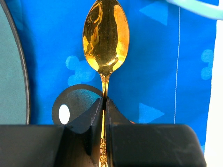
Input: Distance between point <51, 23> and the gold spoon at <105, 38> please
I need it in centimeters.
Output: About 7.4 cm
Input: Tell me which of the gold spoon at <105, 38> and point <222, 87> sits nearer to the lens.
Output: The gold spoon at <105, 38>
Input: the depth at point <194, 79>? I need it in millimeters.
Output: About 161 mm
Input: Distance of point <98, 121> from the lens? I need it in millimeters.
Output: About 103 mm
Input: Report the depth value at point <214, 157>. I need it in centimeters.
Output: About 18.4 cm
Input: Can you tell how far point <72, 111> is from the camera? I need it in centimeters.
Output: About 15.4 cm
